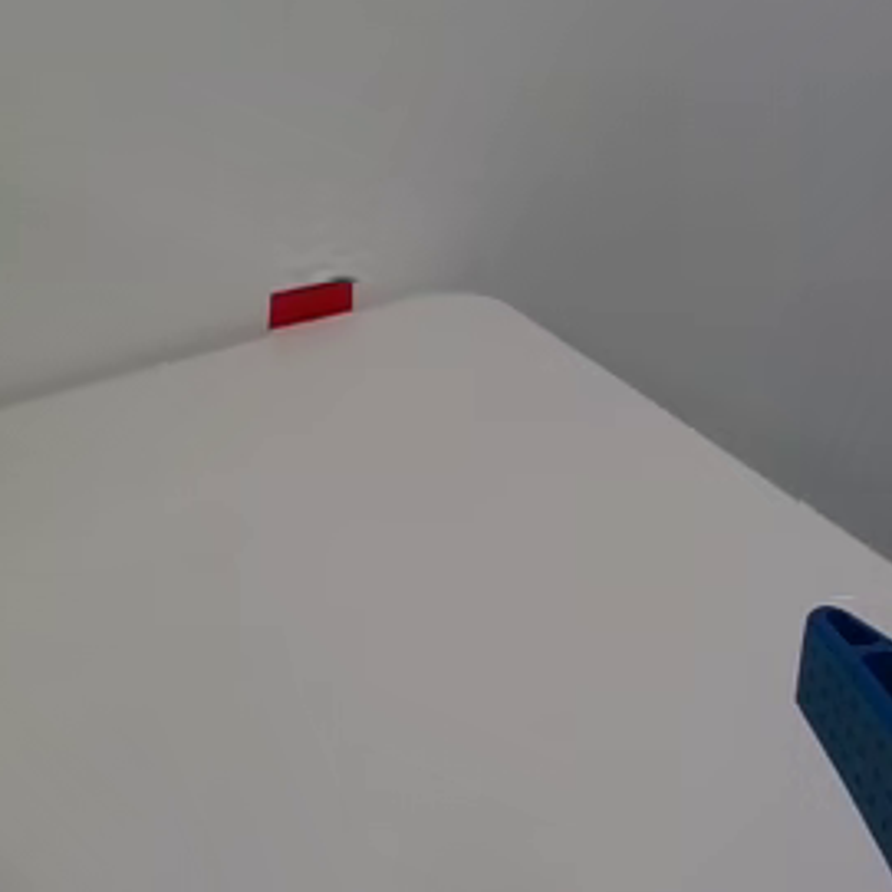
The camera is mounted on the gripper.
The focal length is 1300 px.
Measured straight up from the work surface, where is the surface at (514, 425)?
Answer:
Relative to the work surface, the height of the surface at (514, 425) is 0.0 cm.
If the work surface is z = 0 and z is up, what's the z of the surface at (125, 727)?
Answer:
The surface at (125, 727) is 0.0 cm above the work surface.
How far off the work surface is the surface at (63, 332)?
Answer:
The surface at (63, 332) is 2.5 cm above the work surface.
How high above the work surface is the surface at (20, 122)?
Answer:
The surface at (20, 122) is 12.6 cm above the work surface.
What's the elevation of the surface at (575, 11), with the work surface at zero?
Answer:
The surface at (575, 11) is 13.0 cm above the work surface.
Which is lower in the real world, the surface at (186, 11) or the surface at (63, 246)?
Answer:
The one that's lower is the surface at (63, 246).
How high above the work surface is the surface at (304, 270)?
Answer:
Measured up from the work surface, the surface at (304, 270) is at 2.7 cm.
